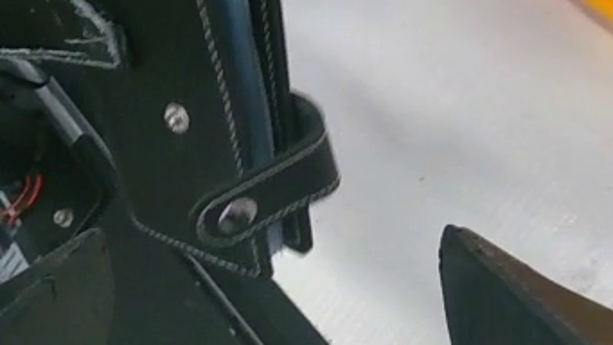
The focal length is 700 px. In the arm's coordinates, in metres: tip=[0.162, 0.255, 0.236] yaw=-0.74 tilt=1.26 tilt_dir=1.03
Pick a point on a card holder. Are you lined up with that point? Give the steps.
Card holder: at (223, 159)
Where the gripper would land if it went straight down: (528, 325)
Error right in the image ≈ -0.030 m
Error up in the image ≈ 0.030 m
Image right, in the arm's axes = (cos(yaw), sin(yaw)) = (cos(-0.74), sin(-0.74)) = (0.738, -0.674)
Image up, in the arm's axes = (-sin(yaw), cos(yaw)) = (0.674, 0.738)
Move = error right · image right + error up · image up = -0.030 · (0.738, -0.674) + 0.030 · (0.674, 0.738) = (-0.002, 0.042) m
Target = tip + move = (0.162, 0.255) + (-0.002, 0.042) = (0.160, 0.297) m
Distance to move = √((-0.002)² + 0.042²) = 0.042 m
Lined up (within 0.02 m)? 0.042 ≥ 0.02, so no
